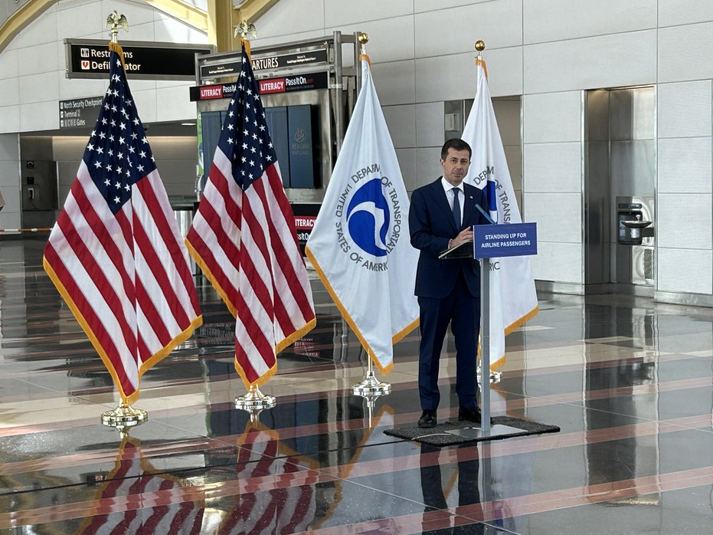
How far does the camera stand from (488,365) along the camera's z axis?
8260 mm

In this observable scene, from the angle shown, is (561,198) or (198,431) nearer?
(198,431)

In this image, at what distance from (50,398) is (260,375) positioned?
1974 millimetres

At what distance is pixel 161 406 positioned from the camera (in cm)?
974

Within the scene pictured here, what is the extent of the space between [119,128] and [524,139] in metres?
10.8

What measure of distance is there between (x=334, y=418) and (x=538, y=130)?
10386 mm

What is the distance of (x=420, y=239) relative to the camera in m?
8.30

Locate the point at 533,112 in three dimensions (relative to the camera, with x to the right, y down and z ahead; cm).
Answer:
(276, -242, 1856)

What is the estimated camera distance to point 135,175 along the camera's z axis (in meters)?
9.07

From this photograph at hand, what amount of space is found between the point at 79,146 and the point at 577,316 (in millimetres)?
26539

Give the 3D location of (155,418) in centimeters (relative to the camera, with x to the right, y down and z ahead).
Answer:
(-155, 117, 923)

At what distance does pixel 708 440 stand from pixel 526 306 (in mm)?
3216

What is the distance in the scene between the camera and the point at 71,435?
8657 millimetres

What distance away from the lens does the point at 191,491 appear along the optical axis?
6.97 m

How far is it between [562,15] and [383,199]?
876 cm

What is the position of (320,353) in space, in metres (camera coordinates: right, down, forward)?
(-0.38, 0.92, 12.67)

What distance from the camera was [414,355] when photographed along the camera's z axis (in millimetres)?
12285

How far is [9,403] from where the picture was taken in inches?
392

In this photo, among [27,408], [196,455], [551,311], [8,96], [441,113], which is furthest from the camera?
[8,96]

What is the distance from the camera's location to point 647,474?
23.2ft

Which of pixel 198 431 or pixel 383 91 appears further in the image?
pixel 383 91

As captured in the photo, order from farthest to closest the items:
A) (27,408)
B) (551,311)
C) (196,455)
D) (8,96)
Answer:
(8,96)
(551,311)
(27,408)
(196,455)

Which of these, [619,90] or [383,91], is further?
[383,91]
